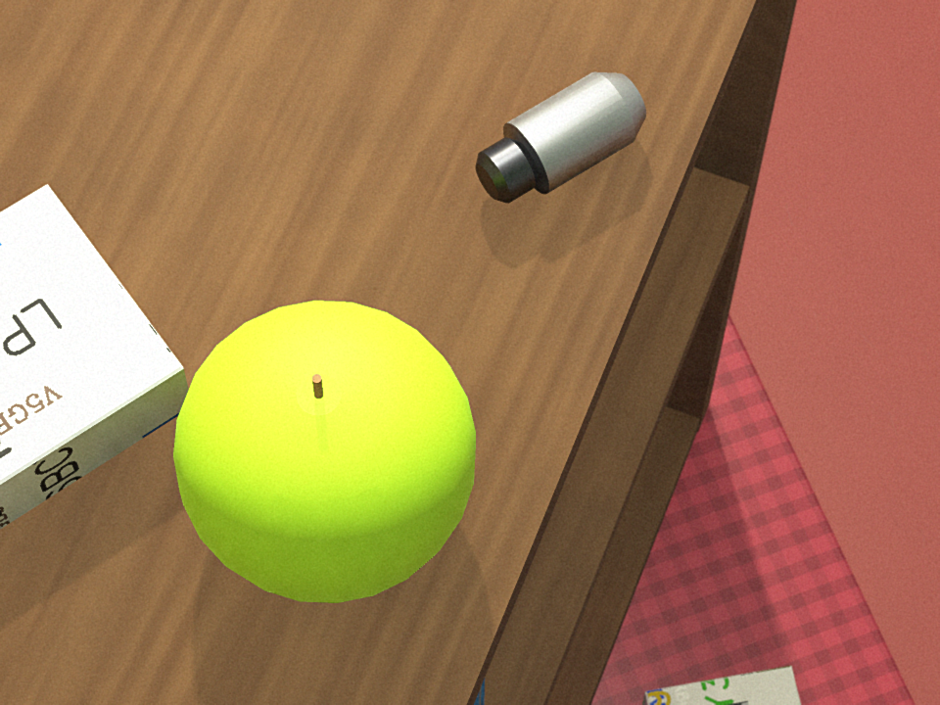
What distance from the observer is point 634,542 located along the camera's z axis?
1.216 metres

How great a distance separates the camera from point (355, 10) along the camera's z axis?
790 millimetres

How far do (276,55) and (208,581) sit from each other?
0.562ft

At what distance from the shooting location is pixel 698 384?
1210 millimetres

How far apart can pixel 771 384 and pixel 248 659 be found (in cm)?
132.8

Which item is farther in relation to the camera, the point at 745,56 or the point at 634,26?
the point at 745,56

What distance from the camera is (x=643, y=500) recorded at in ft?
4.020

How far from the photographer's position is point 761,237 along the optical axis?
205.0cm

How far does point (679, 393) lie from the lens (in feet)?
4.026

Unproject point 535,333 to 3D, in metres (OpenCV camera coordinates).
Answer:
(0.019, -0.006, 0.744)

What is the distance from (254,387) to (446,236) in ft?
0.393

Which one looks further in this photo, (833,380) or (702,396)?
(833,380)

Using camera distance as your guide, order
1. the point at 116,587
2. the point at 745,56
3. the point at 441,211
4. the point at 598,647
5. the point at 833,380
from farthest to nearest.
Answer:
the point at 833,380, the point at 598,647, the point at 745,56, the point at 441,211, the point at 116,587

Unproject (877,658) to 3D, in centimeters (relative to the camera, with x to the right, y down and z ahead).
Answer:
(19.3, 14.5, 121.0)

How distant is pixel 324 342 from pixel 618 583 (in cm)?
56.7

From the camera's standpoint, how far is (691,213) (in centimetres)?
102.6

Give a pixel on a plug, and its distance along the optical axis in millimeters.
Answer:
(562, 137), 745 millimeters

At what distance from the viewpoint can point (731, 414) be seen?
126.3 centimetres
